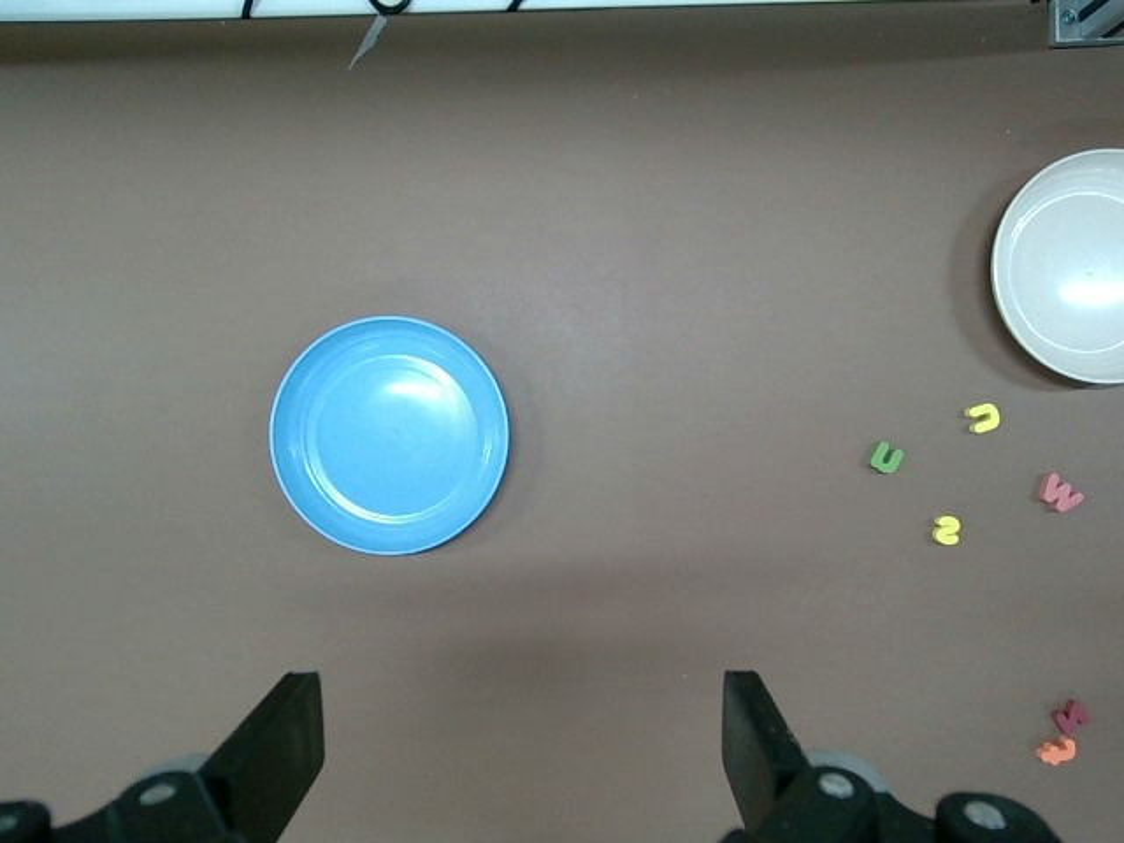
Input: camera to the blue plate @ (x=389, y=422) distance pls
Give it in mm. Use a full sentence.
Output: The depth of the blue plate @ (x=389, y=422) is 577 millimeters.
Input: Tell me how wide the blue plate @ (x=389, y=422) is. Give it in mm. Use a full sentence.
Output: Measured across, the blue plate @ (x=389, y=422) comes to 196 millimeters.
